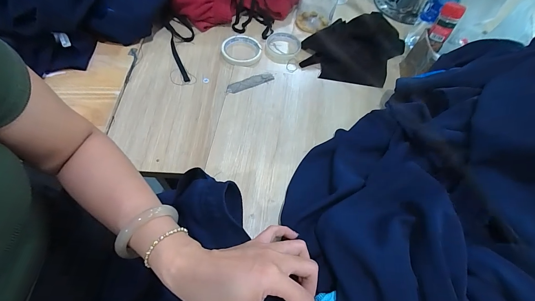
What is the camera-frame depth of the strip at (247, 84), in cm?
52.5
